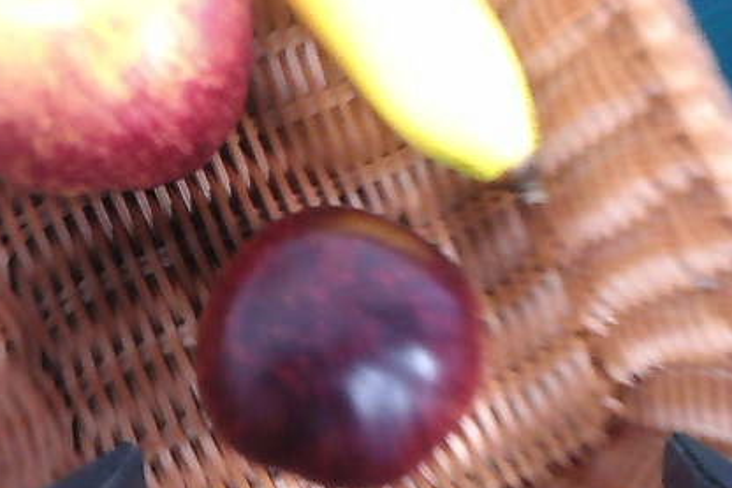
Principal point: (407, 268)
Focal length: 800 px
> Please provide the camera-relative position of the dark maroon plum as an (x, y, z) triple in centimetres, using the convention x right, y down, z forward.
(-1.2, 1.1, 15.2)
